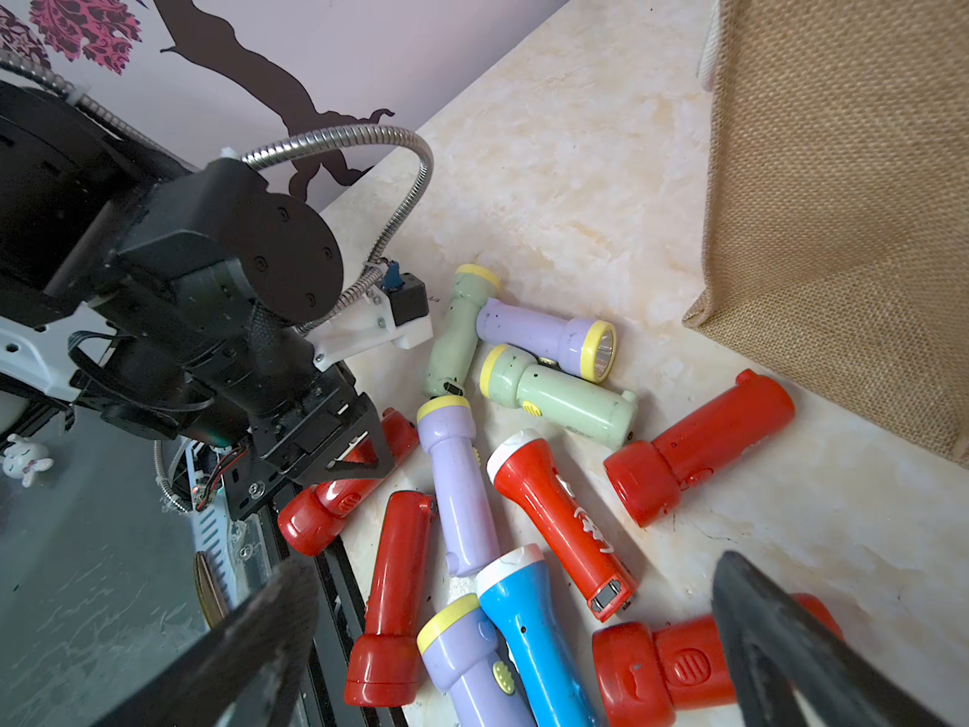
[request] If someone meant to list the red flashlight at <668, 465> and the blue flashlight at <514, 594> from right to left but mistakenly went left to right, which would they name first, the red flashlight at <668, 465> or the blue flashlight at <514, 594>?
[reply] the blue flashlight
[request] If the red flashlight at <668, 465> is pushed straight away from the blue flashlight at <514, 594>, which way does the red flashlight at <668, 465> slide in the image, left or right?
[reply] right
